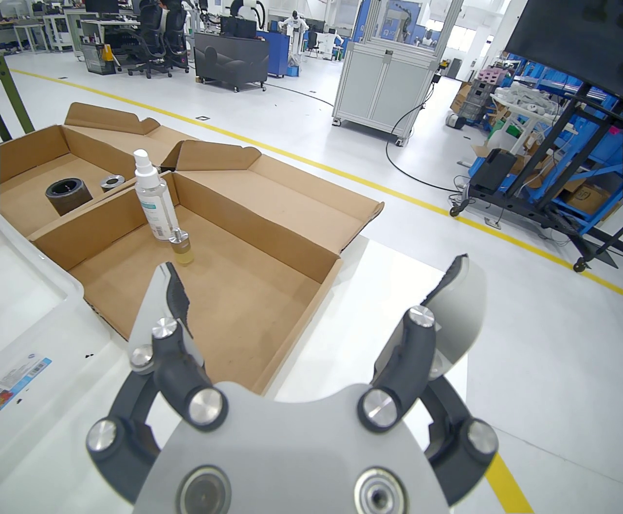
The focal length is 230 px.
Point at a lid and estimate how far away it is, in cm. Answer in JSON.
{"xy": [323, 211], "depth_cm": 46.4}
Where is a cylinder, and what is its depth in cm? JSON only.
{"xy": [65, 195], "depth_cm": 31.2}
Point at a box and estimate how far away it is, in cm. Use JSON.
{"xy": [269, 229], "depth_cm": 35.1}
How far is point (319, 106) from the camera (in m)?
3.338
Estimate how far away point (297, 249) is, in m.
0.344
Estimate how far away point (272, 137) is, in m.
2.252
